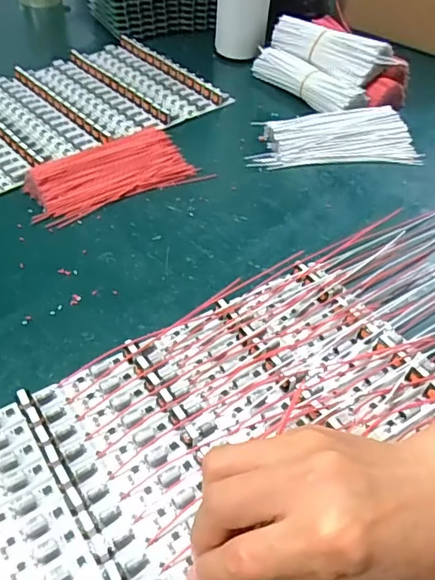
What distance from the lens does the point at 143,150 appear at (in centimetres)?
49.0

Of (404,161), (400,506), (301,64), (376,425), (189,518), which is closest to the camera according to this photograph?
(400,506)

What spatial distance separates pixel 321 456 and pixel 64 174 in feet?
1.150

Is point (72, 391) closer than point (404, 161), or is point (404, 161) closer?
point (72, 391)

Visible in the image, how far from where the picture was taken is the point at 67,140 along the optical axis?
51.1cm

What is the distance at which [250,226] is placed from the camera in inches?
17.50

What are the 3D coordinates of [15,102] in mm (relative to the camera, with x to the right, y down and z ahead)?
(-222, -204, 555)

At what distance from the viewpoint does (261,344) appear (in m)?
0.334

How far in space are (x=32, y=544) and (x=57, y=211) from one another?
278mm

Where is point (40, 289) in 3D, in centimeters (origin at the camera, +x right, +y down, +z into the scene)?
(-13.5, 0.0, 37.3)

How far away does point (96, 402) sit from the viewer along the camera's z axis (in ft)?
1.015

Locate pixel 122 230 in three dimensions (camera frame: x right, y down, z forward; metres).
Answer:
(-0.082, -0.051, 0.431)

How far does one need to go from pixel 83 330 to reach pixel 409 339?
0.767 feet

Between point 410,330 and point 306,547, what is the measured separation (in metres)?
0.227

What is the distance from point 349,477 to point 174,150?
387 mm

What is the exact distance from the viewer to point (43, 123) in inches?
20.78

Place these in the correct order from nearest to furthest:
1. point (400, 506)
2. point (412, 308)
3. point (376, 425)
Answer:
1. point (400, 506)
2. point (376, 425)
3. point (412, 308)

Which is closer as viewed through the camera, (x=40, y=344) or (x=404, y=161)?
(x=40, y=344)

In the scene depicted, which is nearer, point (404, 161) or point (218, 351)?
point (218, 351)

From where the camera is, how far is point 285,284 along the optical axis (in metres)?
0.382

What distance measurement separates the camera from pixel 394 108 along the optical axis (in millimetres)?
568

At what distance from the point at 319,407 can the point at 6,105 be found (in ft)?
1.552

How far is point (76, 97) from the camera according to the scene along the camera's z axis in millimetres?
573
